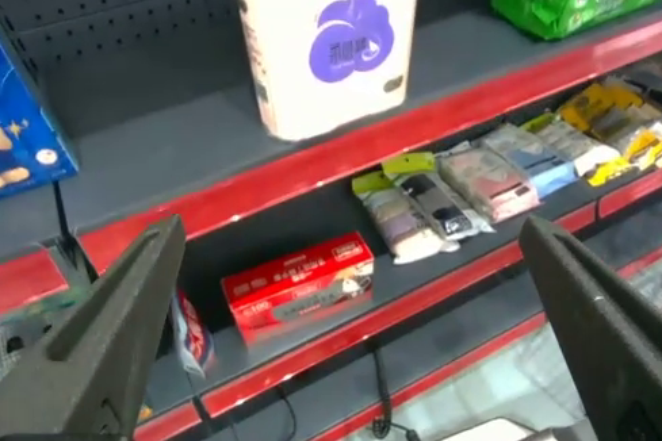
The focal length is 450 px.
the red box at 297,287 real-world length - 9.1 inches
